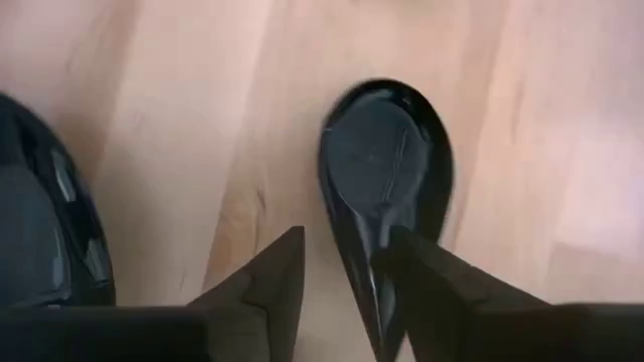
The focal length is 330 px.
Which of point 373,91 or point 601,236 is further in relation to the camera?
point 601,236

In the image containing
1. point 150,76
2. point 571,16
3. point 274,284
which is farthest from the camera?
point 571,16

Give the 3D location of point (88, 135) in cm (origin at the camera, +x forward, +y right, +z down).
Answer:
(10.6, -7.6, -1.6)

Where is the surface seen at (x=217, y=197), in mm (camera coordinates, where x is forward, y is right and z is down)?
(113, -35, 5)

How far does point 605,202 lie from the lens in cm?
14.5

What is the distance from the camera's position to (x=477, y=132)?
0.433 ft

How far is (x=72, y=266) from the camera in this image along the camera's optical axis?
0.08 metres

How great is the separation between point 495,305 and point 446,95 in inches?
3.65

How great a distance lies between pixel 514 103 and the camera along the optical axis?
0.14 metres

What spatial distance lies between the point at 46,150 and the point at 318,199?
80mm

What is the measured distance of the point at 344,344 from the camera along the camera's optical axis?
12.2 centimetres

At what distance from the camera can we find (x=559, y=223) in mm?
140

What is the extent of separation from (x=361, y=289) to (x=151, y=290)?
70 millimetres

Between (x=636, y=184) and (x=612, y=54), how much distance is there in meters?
0.06

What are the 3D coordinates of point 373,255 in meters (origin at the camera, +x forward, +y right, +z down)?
(0.102, 0.017, 0.023)

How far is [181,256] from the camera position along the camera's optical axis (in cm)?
11.1

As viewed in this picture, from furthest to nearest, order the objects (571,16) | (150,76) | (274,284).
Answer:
(571,16) > (150,76) > (274,284)

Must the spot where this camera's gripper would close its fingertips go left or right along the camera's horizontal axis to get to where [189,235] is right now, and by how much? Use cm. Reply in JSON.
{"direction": "left", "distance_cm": 5.5}

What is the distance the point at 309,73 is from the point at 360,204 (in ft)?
0.17

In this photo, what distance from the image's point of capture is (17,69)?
102 millimetres

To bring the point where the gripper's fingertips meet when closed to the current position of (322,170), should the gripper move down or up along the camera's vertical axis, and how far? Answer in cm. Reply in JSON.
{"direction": "up", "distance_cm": 2.3}

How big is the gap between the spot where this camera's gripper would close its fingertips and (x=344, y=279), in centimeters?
2.2

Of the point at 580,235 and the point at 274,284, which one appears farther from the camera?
the point at 580,235

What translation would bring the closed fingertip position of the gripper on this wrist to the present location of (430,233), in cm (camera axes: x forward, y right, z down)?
(0.2, 2.7, -0.1)

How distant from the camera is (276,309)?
0.199 ft

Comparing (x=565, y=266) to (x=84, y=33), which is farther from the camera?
(x=565, y=266)

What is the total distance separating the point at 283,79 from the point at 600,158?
14.3 cm
